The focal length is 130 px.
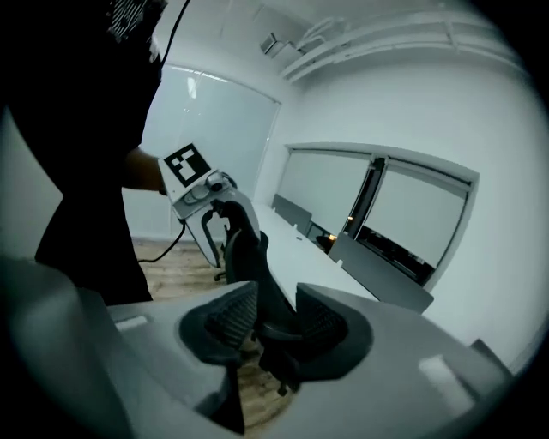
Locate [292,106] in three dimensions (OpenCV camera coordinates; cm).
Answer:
(25.0, -170.5, 162.9)

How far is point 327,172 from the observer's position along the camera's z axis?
1.372m

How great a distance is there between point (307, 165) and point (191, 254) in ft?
6.510

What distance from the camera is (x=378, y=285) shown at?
679mm

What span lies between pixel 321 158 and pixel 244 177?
108.8 centimetres

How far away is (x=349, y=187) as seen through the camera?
1.152 metres

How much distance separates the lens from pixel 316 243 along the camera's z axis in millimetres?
1364

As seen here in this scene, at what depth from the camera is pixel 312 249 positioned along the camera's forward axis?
43.55 inches

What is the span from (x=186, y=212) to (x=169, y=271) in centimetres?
158.0

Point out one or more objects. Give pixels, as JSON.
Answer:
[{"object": "chair", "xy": [244, 249]}]

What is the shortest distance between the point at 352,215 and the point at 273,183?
1332 mm

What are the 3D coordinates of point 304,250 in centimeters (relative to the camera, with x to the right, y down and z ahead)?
(23.7, 28.4, 105.2)

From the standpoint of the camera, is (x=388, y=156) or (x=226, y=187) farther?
(x=388, y=156)

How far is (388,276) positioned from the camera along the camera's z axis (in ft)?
2.107

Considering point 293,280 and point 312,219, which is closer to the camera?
point 293,280

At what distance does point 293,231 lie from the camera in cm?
139.9

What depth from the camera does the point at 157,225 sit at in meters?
1.456

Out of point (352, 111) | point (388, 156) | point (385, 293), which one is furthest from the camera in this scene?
point (352, 111)
